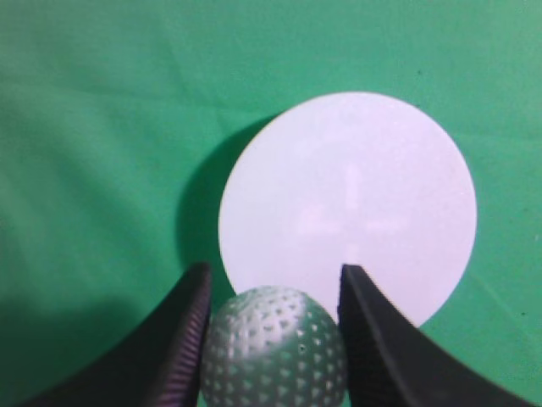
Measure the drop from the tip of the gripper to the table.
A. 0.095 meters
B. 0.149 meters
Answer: A. 0.095 meters
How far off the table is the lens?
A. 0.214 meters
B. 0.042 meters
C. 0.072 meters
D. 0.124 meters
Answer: A. 0.214 meters
